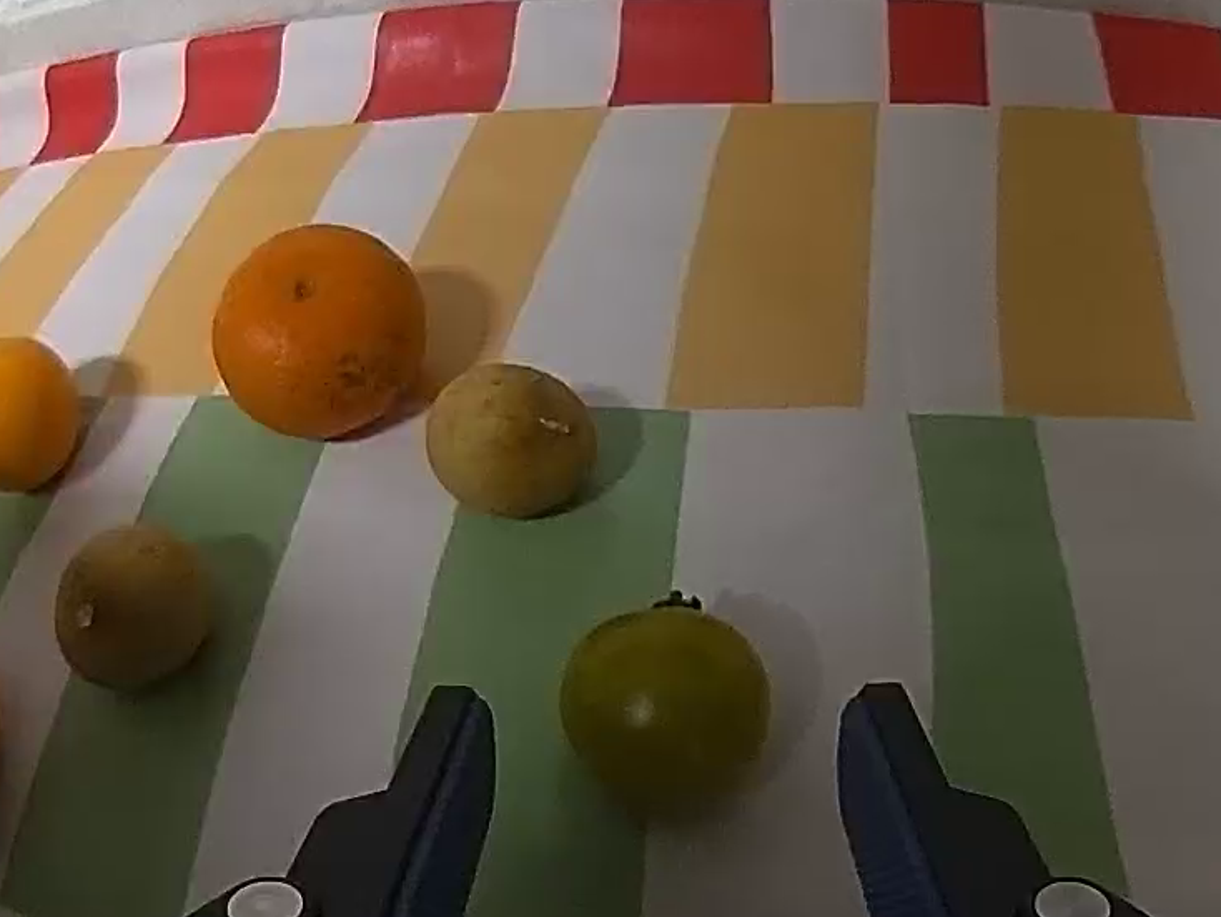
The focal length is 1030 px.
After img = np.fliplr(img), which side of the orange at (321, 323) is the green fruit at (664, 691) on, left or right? left
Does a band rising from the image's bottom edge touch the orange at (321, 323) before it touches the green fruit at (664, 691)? no
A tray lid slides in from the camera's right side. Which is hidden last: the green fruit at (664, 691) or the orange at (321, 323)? the orange
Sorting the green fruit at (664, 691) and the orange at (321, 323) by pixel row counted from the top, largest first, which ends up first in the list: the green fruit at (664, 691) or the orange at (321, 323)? the green fruit
